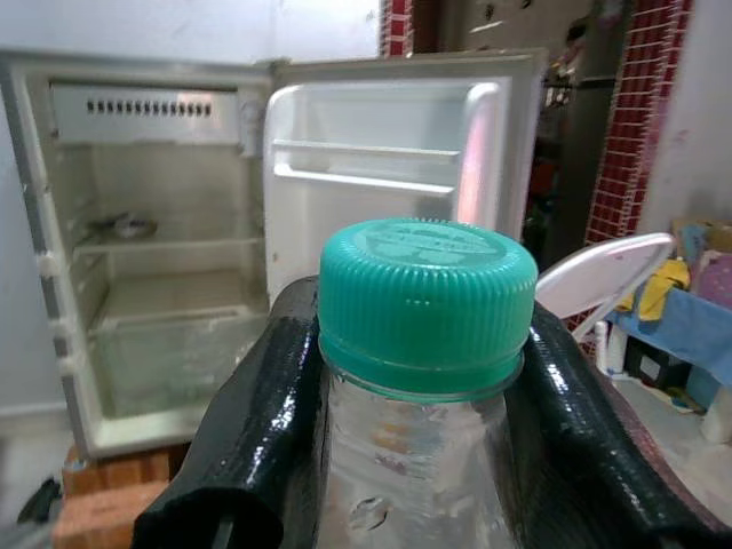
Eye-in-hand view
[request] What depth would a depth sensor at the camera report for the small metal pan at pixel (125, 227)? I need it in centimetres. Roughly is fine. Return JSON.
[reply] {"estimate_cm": 96}
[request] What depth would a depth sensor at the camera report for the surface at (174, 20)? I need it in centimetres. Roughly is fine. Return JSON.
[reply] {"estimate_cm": 111}
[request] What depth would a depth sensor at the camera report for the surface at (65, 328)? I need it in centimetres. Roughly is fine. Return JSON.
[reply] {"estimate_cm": 84}
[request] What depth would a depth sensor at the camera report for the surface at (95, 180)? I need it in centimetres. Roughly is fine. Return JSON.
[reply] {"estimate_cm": 107}
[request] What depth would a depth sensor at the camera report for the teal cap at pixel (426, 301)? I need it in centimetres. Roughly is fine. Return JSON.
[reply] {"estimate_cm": 6}
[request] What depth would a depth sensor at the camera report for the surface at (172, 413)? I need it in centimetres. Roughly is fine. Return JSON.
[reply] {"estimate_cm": 103}
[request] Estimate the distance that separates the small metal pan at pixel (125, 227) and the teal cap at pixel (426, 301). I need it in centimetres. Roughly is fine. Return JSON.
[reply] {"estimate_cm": 104}
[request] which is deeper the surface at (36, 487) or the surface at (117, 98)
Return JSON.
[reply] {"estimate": "surface at (36, 487)"}
